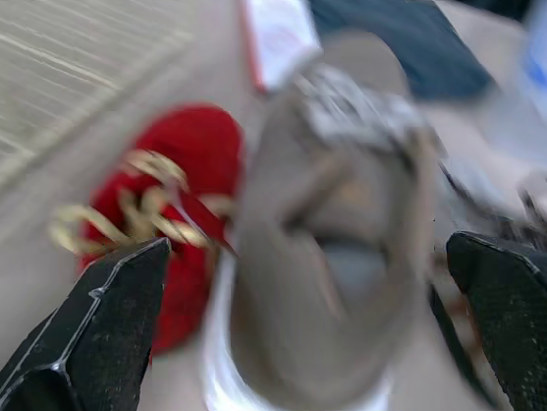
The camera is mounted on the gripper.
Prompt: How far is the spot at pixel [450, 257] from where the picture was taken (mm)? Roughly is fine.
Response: about 100 mm

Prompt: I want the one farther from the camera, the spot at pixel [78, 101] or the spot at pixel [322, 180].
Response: the spot at pixel [78, 101]

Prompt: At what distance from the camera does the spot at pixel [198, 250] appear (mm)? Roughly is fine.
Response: about 170 mm

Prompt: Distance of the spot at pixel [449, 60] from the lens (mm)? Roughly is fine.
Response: about 355 mm

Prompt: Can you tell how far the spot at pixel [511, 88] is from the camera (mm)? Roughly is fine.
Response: about 263 mm

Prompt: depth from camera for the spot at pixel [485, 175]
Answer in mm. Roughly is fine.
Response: about 288 mm

